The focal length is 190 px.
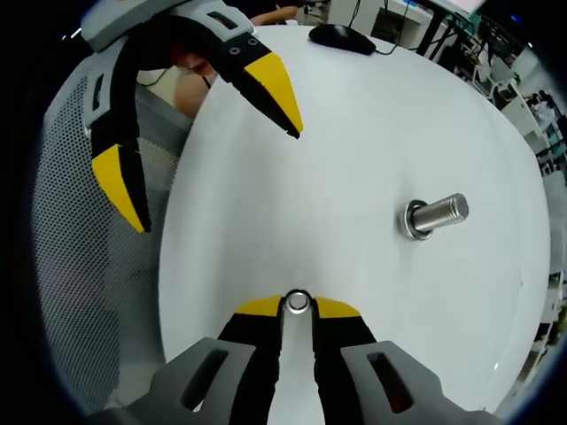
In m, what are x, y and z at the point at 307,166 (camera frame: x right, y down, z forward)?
(0.016, -0.043, 0.160)

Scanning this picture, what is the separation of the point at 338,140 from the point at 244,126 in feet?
0.311

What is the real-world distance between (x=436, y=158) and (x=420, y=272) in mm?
131

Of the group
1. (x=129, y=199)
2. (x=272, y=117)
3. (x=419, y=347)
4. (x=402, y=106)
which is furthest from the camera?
(x=402, y=106)

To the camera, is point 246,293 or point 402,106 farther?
point 402,106

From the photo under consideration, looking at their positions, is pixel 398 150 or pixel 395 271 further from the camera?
pixel 398 150

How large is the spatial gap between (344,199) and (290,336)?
0.406 ft

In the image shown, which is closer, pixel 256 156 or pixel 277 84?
pixel 277 84

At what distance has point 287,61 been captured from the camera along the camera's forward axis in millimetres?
194

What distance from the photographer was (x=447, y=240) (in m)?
0.144

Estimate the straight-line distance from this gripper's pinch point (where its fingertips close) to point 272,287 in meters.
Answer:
0.024

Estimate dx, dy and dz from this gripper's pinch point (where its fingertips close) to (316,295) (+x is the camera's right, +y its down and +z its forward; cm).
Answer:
(1.7, 0.1, 1.3)

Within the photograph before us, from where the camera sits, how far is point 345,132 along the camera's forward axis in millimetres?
167

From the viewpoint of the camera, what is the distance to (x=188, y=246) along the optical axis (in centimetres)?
14.7

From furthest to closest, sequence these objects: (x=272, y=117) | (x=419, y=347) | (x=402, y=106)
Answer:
(x=402, y=106)
(x=419, y=347)
(x=272, y=117)

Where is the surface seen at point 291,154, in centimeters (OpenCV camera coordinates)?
(0.2, -5.5, 16.3)

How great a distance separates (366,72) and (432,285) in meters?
0.279

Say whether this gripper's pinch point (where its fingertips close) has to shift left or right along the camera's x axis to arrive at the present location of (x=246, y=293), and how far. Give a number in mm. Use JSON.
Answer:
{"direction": "left", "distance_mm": 39}

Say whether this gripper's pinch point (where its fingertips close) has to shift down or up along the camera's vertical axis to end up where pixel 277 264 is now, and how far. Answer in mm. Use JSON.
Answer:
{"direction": "up", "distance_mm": 24}

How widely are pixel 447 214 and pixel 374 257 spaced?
0.072 meters

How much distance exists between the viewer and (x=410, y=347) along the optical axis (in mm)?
124

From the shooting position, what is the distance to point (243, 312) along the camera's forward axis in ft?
0.271

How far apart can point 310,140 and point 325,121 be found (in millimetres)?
30

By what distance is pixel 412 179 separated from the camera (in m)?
0.158

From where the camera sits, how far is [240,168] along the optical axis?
161mm

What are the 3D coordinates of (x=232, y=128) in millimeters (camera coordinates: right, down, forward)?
(-58, -89, 170)

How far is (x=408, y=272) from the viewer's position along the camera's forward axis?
0.140 m
